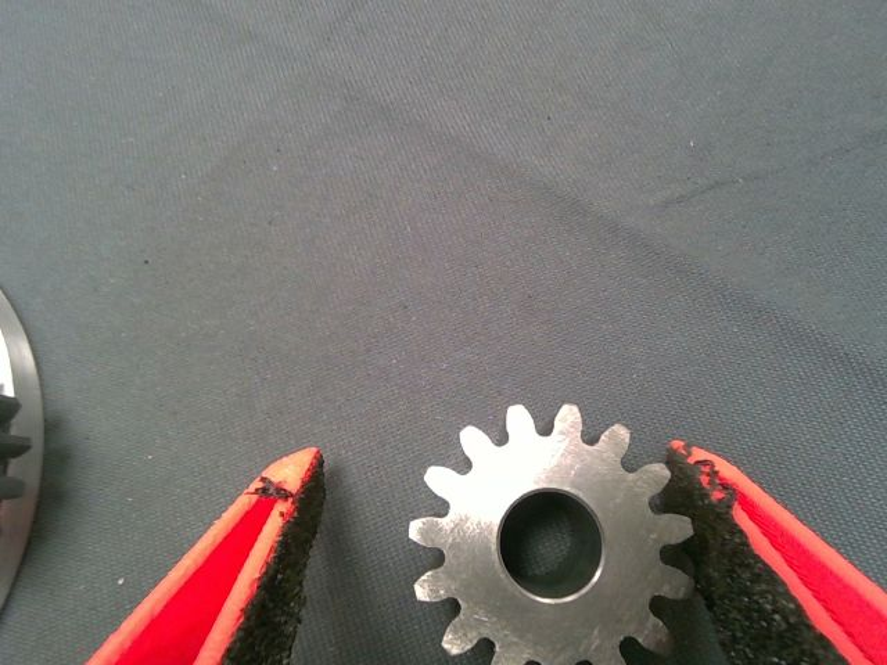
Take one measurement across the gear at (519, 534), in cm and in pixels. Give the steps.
Real size: about 4.3 cm
Endpoints: (410, 534), (689, 534)
Apparent size = 689 - 410 = 279 px
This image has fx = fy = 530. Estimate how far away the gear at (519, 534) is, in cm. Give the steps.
Distance = focal length * real size / apparent size = 530 * 4.3 / 279 = 8.2 cm
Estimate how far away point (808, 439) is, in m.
0.107
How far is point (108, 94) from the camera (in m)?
0.142
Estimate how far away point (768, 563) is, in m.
0.064
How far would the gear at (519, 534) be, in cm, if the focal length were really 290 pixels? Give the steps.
Distance = focal length * real size / apparent size = 290 * 4.3 / 279 = 4.5 cm
